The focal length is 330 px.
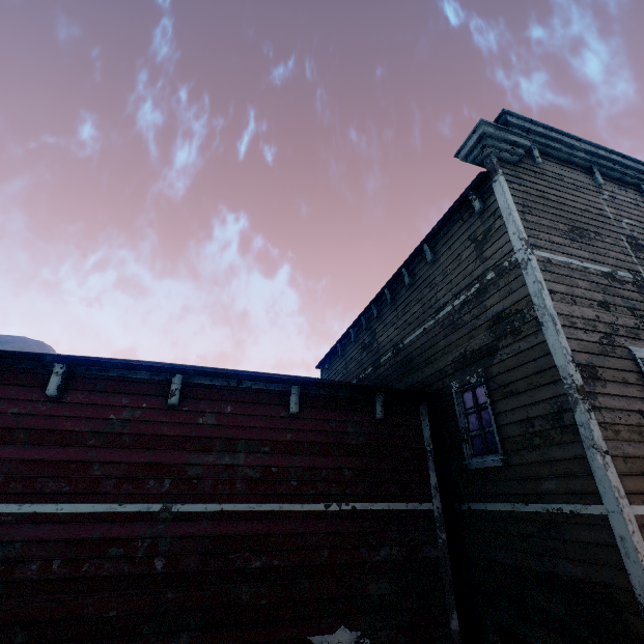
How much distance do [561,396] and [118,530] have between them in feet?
22.0

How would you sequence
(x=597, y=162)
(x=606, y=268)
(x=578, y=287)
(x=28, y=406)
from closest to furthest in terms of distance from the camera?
(x=28, y=406)
(x=578, y=287)
(x=606, y=268)
(x=597, y=162)

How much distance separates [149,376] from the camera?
578cm

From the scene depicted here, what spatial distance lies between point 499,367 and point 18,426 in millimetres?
7883

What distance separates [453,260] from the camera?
7779mm

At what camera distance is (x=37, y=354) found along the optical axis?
525 centimetres

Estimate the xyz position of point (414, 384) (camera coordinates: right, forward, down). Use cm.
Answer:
(240, 863, 162)

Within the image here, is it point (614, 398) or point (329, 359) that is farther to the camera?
point (329, 359)

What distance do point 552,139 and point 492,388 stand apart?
20.6ft

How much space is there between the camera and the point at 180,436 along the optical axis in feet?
18.1

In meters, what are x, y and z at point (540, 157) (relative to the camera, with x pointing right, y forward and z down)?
(5.14, 7.82, -3.87)

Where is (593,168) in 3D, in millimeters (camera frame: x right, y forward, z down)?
(6716, 8243, -3790)

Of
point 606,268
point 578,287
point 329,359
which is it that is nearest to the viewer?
point 578,287

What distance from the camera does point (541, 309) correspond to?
537cm

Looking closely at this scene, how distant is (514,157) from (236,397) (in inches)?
301

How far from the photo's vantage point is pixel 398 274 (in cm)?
993

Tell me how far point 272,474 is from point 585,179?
9645 millimetres

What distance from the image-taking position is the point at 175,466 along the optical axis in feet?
17.5

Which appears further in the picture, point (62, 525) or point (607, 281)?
point (607, 281)

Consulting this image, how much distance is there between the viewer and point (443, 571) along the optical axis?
19.0ft

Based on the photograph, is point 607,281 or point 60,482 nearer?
point 60,482

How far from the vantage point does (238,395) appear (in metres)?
6.12

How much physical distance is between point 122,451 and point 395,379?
6863mm
